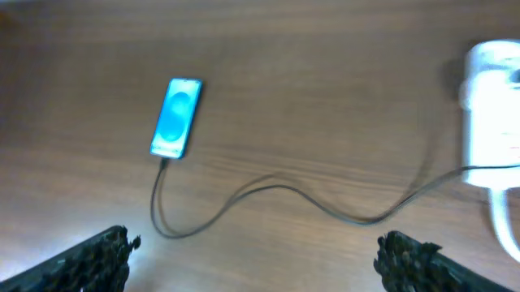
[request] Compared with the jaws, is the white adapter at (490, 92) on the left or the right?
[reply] right
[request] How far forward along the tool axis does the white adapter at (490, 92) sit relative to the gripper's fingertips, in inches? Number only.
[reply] 10.5
